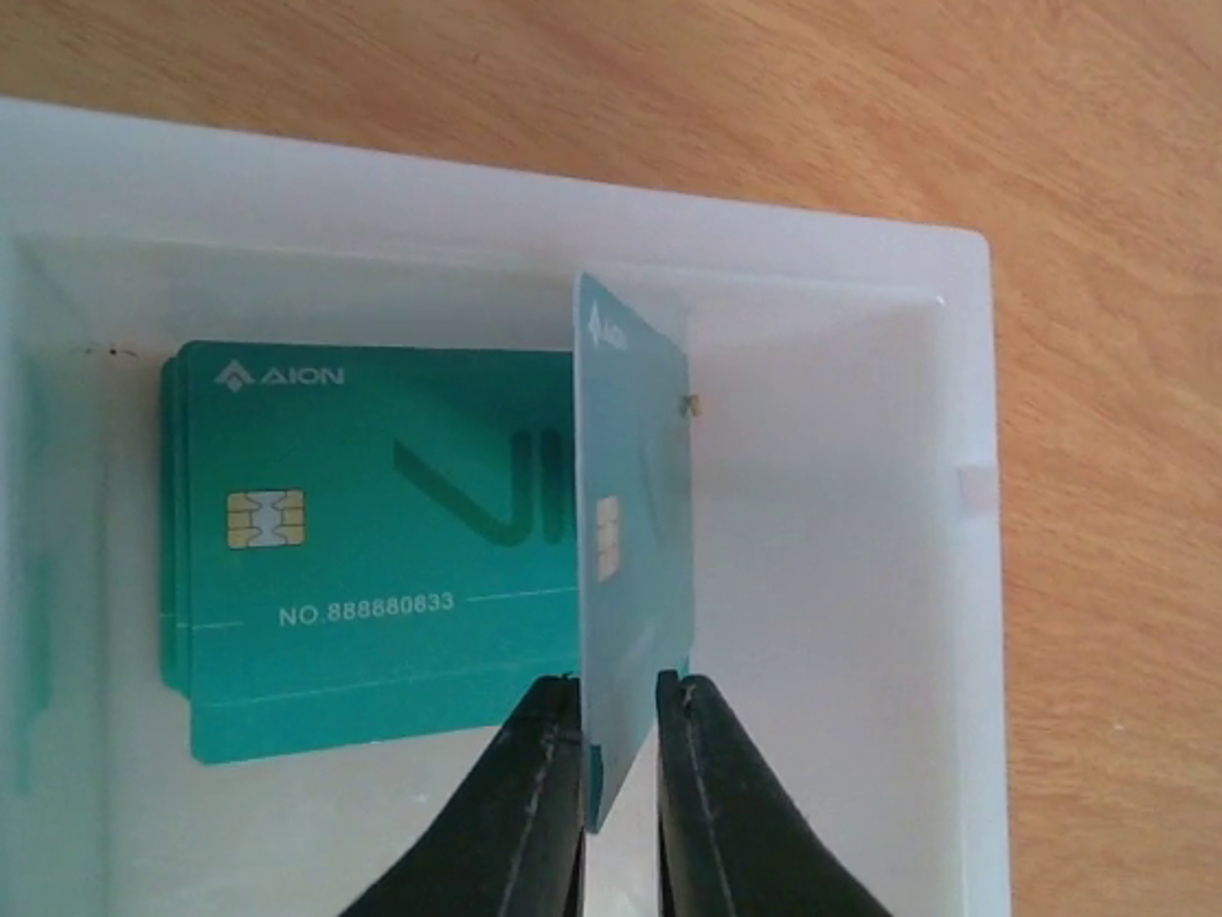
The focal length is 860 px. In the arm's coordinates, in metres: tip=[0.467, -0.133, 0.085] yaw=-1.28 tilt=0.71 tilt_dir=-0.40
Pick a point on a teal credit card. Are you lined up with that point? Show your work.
Teal credit card: at (369, 510)
Where the gripper would land if it went straight down: (468, 644)
Gap right in the picture ≈ -0.017 m
Gap up in the picture ≈ 0.023 m
Picture right, in the arm's axes = (cos(yaw), sin(yaw)) = (cos(-1.28), sin(-1.28)) = (0.287, -0.958)
Picture up, in the arm's axes = (-sin(yaw), cos(yaw)) = (0.958, 0.287)
Move = gap right * picture right + gap up * picture up = -0.017 * (0.287, -0.958) + 0.023 * (0.958, 0.287) = (0.017, 0.023) m
New position = tip + move = (0.467, -0.133) + (0.017, 0.023) = (0.484, -0.110) m
Distance to move = sqrt(0.017^2 + 0.023^2) = 0.029 m
Lined up (within 0.02 m)? 0.029 >= 0.02, so no
